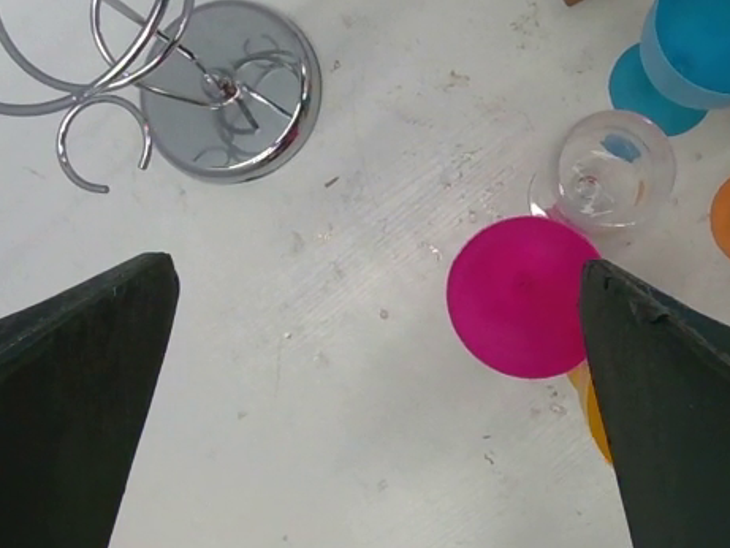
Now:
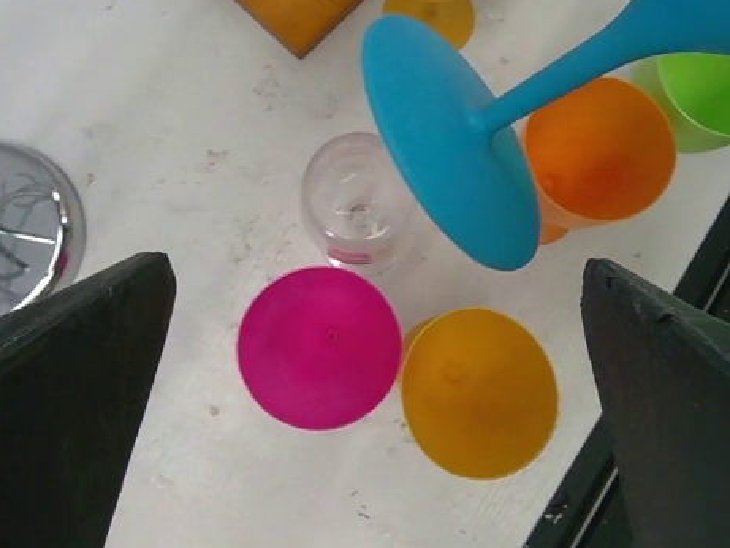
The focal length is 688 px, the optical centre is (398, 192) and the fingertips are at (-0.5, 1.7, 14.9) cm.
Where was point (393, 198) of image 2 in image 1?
[632, 183]
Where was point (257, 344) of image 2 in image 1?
[463, 271]
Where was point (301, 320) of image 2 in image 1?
[505, 262]
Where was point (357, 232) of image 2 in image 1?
[578, 200]
